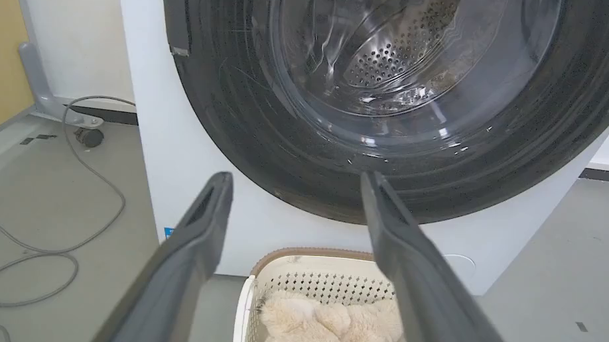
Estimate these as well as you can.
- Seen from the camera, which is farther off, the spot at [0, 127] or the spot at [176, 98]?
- My answer is the spot at [0, 127].
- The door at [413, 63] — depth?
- It's roughly 40.3 cm from the lens.
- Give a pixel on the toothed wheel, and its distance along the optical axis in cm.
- I can't find the toothed wheel in this picture.
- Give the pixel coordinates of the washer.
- [153, 150]
